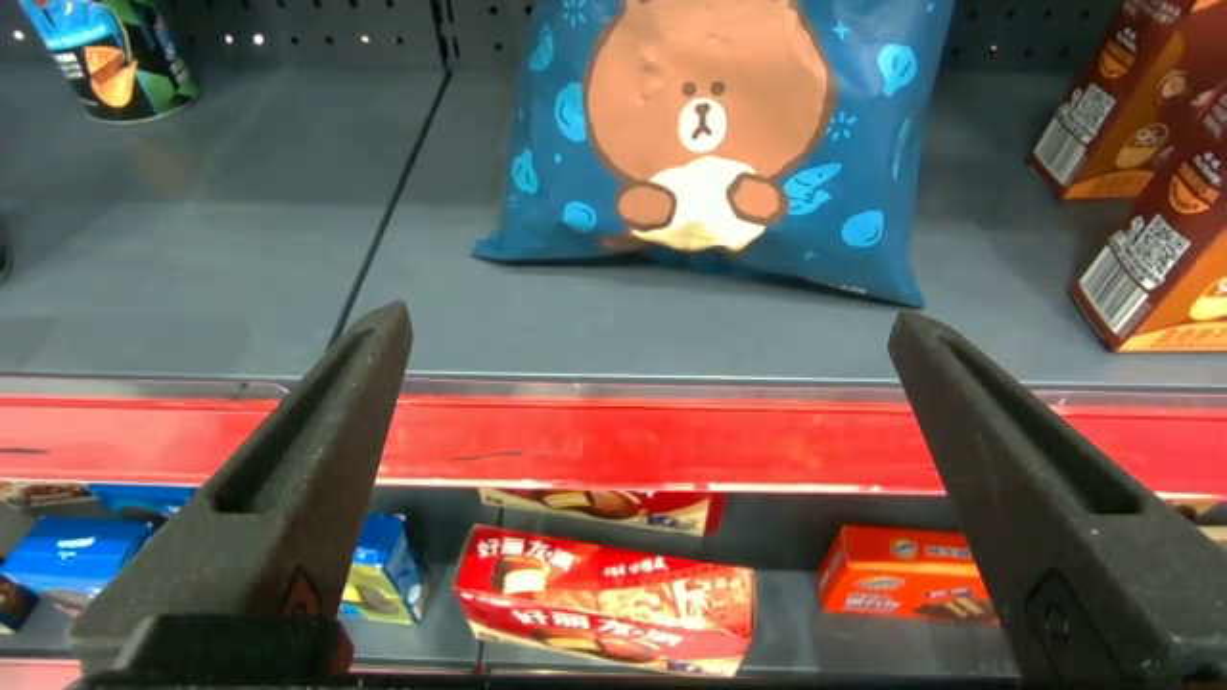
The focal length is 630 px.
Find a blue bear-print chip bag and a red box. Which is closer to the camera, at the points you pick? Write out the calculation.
Blue bear-print chip bag: at (710, 135), depth ≈ 23.6 cm
Red box: at (604, 585), depth ≈ 53.1 cm
Depths: 23.6 < 53.1
Closer: blue bear-print chip bag
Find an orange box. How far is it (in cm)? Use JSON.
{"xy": [902, 572], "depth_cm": 58.1}
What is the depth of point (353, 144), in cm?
39.1
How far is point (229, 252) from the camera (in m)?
0.32
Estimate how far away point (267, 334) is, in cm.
28.7
